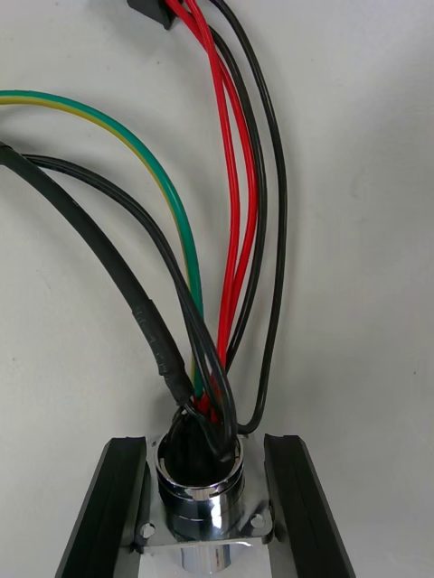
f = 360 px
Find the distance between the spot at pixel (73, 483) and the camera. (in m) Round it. Its depth is about 0.11 m.
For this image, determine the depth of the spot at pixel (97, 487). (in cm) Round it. The spot at pixel (97, 487) sits about 8 cm away.
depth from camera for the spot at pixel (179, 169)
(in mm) I'd estimate 101 mm.
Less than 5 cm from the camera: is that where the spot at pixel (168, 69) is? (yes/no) No
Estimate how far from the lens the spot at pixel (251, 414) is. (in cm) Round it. Close to 11 cm.
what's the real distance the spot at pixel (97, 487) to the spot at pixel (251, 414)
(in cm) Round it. Around 5 cm.
